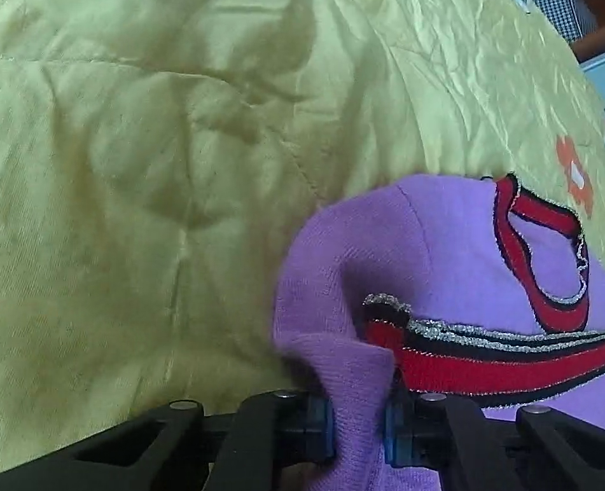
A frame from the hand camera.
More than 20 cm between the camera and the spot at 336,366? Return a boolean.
false

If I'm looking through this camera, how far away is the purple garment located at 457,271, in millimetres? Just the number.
205

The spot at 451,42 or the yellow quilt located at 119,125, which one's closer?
yellow quilt located at 119,125

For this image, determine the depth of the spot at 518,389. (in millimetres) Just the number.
210

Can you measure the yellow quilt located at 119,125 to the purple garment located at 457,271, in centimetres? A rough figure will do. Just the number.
15

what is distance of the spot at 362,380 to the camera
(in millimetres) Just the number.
116

